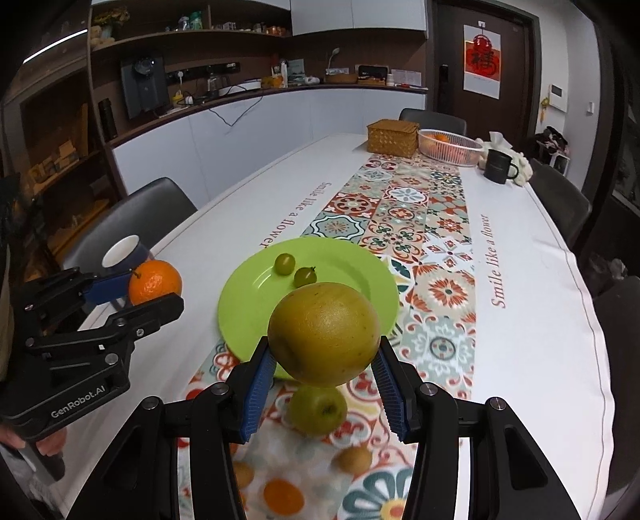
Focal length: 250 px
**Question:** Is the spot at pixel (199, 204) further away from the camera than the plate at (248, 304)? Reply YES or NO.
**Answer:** YES

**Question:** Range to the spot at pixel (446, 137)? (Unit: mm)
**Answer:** 734 mm

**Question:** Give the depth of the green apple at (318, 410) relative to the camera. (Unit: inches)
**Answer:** 6.7 in

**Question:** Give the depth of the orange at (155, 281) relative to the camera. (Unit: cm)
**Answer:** 12.9 cm

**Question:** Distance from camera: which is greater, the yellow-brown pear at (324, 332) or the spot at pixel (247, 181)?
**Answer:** the spot at pixel (247, 181)

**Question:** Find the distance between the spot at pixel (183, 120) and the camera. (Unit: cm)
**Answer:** 78.2 cm

